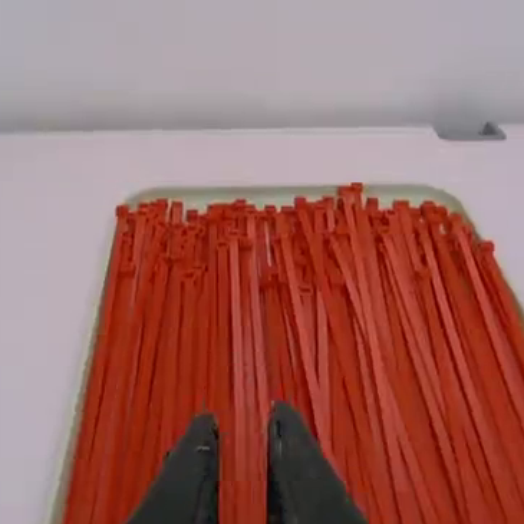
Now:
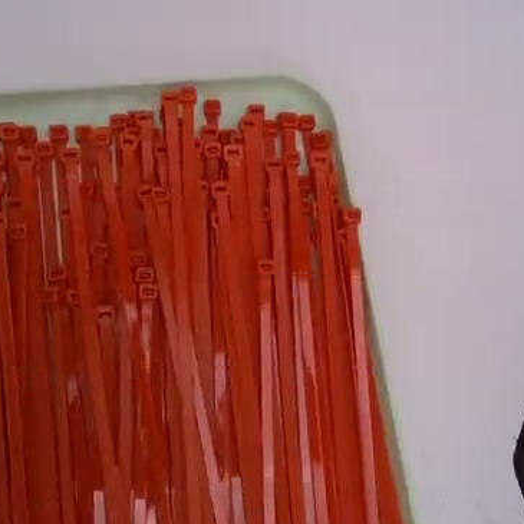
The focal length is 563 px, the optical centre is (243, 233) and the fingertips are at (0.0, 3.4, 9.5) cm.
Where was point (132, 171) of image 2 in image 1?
[321, 224]
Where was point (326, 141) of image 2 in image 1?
[458, 217]
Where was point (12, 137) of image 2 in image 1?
[241, 205]
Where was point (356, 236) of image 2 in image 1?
[493, 256]
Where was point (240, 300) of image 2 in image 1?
[407, 289]
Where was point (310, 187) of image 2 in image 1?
[449, 239]
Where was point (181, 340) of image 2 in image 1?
[364, 306]
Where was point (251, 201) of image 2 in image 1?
[408, 241]
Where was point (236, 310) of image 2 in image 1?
[404, 294]
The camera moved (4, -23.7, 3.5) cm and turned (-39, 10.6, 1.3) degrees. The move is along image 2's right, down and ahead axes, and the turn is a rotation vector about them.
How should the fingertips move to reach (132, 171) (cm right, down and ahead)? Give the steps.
In image 1: (321, 224)
Lens distortion: small
Without the rotation = (321, 224) rotated by (39, -10.6, -1.3) degrees = (213, -238)
Disparity in y = -238 - 171 = -409 px
Pixels from centre = -238 - 233 = -471 px
Depth = (focal length * move down - pixels from centre * move ahead) / disparity = (563 * (-23.7) - (-471) * 3.5) / (-409) = (-13343.1 - (-1648.5)) / (-409) = -11694.6 / (-409) = 28.6 cm
Right of the camera = (x - centre x) * depth / focal length = (132 - 243) * 28.6 / 563 = -5.6 cm
Down from the camera = (y - centre y) * depth / focal length = (171 - 233) * 28.6 / 563 = -3.1 cm
From the fingertips = (right, down, depth) - fingertips = (-5.6, -3.1, 28.6) - (0.0, 3.4, 9.5) = (-5.6, -6.5, 19.1) cm
Would the fingertips close on that exact spot? no
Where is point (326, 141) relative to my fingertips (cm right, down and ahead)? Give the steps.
In image 1: (458, 217)
Lens distortion: small
Without the rotation = (458, 217) rotated by (39, -10.6, -1.3) degrees = (382, -240)
Disparity in y = -240 - 141 = -381 px
Pixels from centre = -240 - 233 = -473 px
Depth = (focal length * move down - pixels from centre * move ahead) / disparity = (563 * (-23.7) - (-473) * 3.5) / (-381) = (-13343.1 - (-1655.5)) / (-381) = -11687.6 / (-381) = 30.7 cm
Right of the camera = (x - centre x) * depth / focal length = (326 - 243) * 30.7 / 563 = 4.5 cm
Down from the camera = (y - centre y) * depth / focal length = (141 - 233) * 30.7 / 563 = -5.0 cm
From the fingertips = (right, down, depth) - fingertips = (4.5, -5.0, 30.7) - (0.0, 3.4, 9.5) = (4.5, -8.4, 21.2) cm
Would the fingertips close on that exact spot? no
